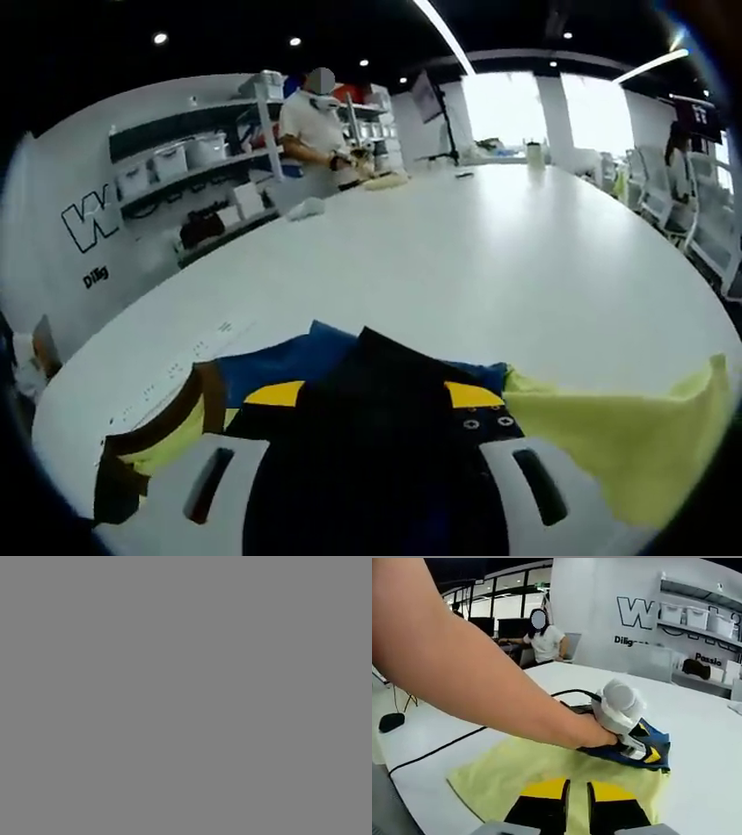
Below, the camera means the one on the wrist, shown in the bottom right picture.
Operator: Which of the yellow garment at (502, 779) or point (423, 743) is the shorter distance from the camera?
Robot: The yellow garment at (502, 779).
Operator: Can you see whether point (707, 606) or point (562, 696) is farther from the camera?
Robot: Point (707, 606).
Operator: Distance between the yellow garment at (502, 779) and point (645, 641) please
Robot: 267.2 centimetres.
Operator: Please report the distance between the lens and point (621, 774).
Robot: 29.7 centimetres.
Operator: In three-dimensional space, how far apart are point (698, 717) and point (621, 774)?
Robot: 47.4 centimetres.
